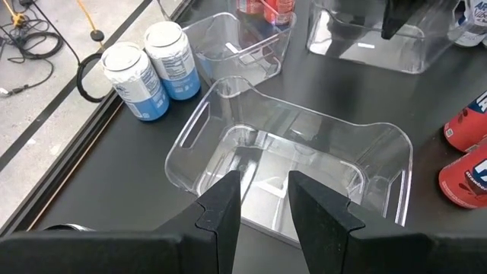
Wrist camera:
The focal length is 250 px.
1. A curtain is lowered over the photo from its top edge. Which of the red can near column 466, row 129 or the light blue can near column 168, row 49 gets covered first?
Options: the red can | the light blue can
the light blue can
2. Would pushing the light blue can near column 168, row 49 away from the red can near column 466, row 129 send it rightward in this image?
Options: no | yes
no
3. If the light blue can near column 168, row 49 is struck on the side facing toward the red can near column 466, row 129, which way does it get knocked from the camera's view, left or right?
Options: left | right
left
